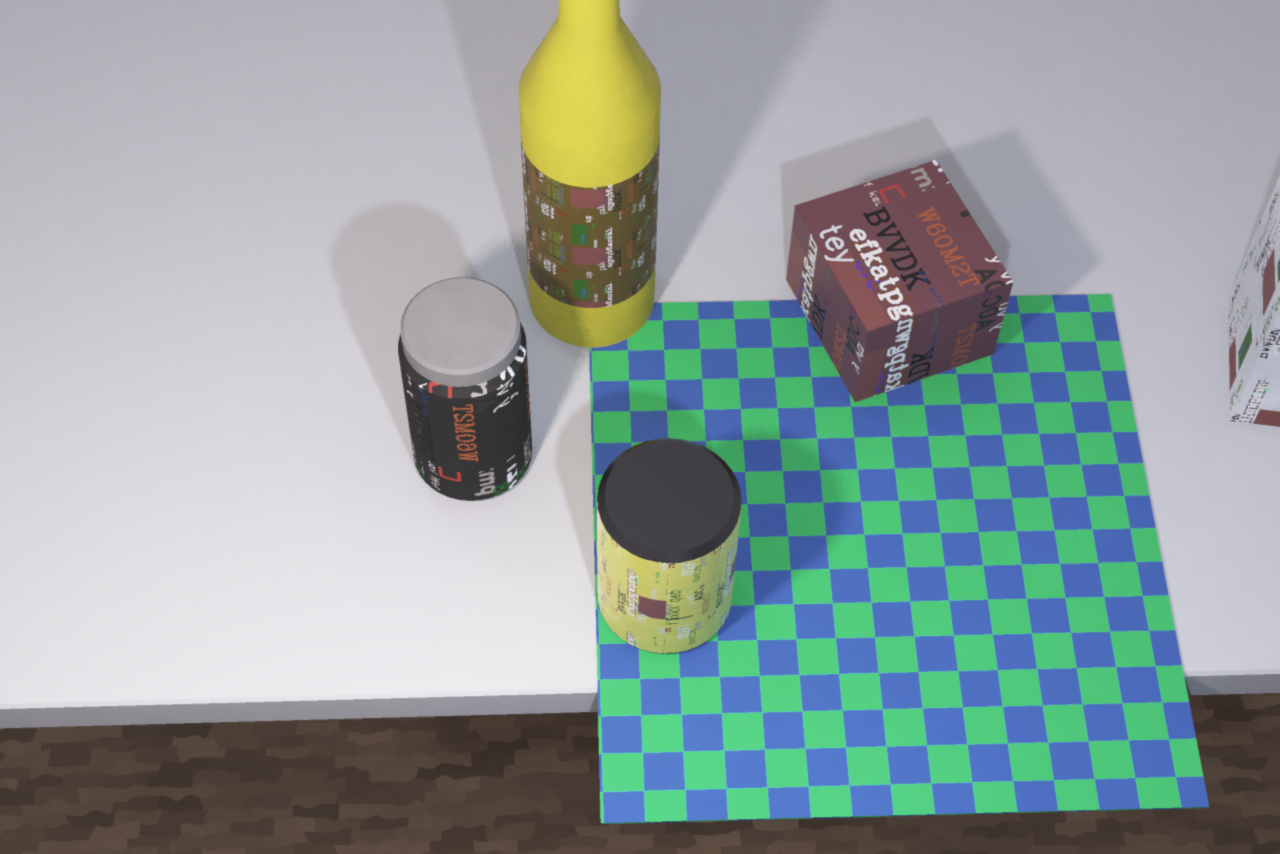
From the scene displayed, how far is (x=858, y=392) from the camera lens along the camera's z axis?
1227mm

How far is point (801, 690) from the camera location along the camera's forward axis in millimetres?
1135

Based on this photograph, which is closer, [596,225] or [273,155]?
[596,225]

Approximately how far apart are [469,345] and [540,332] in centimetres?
16.9

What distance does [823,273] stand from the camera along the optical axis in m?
1.214

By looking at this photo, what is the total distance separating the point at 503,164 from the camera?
133.3cm

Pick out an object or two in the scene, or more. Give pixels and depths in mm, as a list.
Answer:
- jar (466, 388): 1102 mm
- can (667, 544): 1057 mm

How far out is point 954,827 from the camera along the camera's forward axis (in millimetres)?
2069

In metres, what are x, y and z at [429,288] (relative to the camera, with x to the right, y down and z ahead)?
(-0.112, -0.074, 1.117)

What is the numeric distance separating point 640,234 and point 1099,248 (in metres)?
0.308

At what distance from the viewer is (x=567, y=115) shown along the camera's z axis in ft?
3.582

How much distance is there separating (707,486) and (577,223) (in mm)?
178

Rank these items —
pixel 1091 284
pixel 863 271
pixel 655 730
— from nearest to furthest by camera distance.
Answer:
1. pixel 655 730
2. pixel 863 271
3. pixel 1091 284

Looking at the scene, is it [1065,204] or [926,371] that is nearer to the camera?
[926,371]

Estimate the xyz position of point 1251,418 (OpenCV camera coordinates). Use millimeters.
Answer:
(357, -5, 1229)

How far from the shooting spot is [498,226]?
1.306 m

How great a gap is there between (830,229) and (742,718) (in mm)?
289

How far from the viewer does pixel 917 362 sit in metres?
1.226
